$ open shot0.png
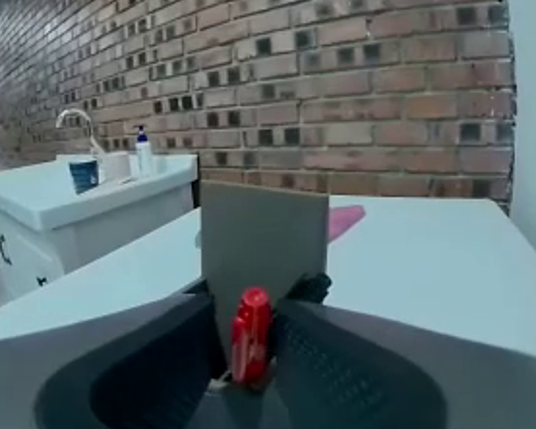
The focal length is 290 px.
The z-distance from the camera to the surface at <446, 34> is 480 mm.
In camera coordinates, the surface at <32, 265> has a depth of 715 mm.
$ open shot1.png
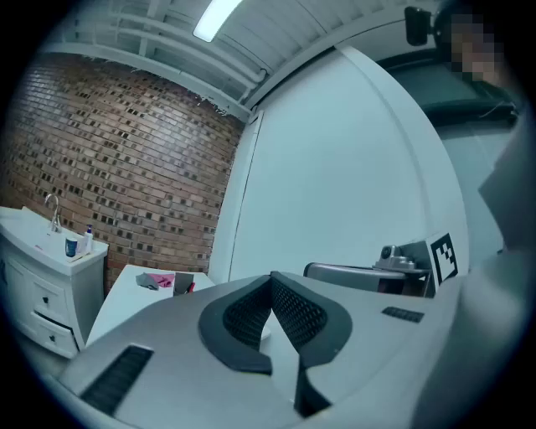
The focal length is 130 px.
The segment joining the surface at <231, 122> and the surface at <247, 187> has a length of 1030 mm.
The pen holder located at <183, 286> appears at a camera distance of 438 mm.
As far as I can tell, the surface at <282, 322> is 84 mm from the camera.
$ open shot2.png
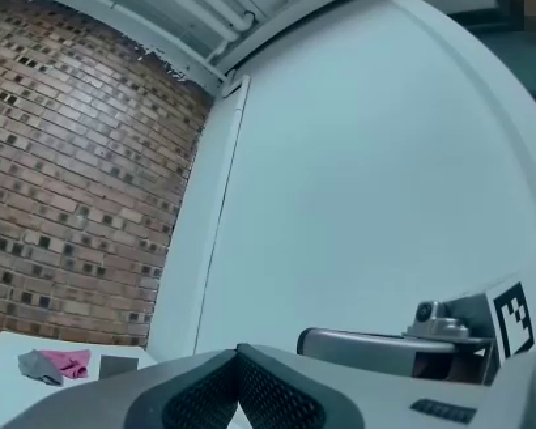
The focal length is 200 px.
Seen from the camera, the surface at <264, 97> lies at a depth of 991 mm.
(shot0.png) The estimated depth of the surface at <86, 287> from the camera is 351 mm.
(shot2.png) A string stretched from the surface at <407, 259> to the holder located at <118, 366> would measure 628 mm.
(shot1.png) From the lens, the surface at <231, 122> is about 1266 mm away.
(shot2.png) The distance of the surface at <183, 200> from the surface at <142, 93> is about 708 mm.
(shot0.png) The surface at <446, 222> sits 456 mm from the camera.
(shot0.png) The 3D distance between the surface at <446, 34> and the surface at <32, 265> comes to 1203 mm.
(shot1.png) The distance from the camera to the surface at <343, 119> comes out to 452 mm.
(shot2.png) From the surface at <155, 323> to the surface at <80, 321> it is 352 mm.
